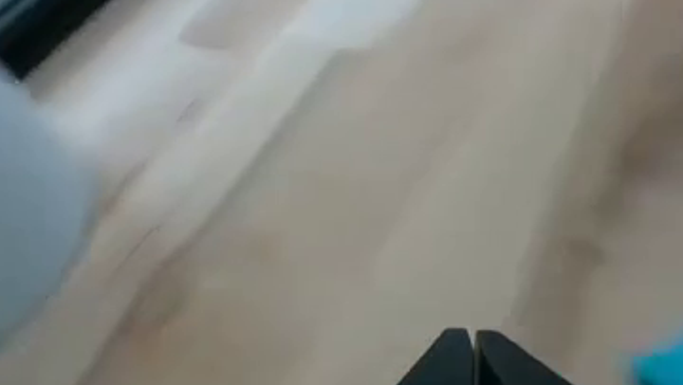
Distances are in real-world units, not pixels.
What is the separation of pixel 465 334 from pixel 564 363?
0.134 feet

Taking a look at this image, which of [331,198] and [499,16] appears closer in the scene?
[331,198]

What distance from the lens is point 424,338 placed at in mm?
143

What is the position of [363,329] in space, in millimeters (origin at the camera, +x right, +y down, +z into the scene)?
(6, 34, 150)

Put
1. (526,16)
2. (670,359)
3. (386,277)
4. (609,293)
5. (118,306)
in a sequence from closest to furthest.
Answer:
1. (670,359)
2. (609,293)
3. (386,277)
4. (118,306)
5. (526,16)

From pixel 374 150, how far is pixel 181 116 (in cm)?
7.8

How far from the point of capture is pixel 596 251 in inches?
5.61

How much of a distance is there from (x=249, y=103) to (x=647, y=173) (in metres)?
0.13

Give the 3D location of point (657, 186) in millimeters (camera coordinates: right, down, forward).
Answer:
(80, -2, 148)

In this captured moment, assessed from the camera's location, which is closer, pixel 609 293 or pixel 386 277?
pixel 609 293

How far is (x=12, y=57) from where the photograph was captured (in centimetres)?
27.0

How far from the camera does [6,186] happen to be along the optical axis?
17.8 cm

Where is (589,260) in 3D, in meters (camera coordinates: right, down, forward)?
(0.060, 0.016, 0.142)

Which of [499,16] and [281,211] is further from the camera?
[499,16]

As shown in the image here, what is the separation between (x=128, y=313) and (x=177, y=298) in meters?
0.01

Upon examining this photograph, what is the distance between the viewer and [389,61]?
0.21 metres

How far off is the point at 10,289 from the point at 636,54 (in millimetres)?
193

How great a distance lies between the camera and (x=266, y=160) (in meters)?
0.20

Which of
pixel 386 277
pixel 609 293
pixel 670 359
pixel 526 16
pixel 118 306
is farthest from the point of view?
pixel 526 16

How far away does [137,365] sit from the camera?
16.5cm

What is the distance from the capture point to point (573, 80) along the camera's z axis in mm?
180

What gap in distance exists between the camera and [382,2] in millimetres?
232

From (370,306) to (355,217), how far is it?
29 millimetres
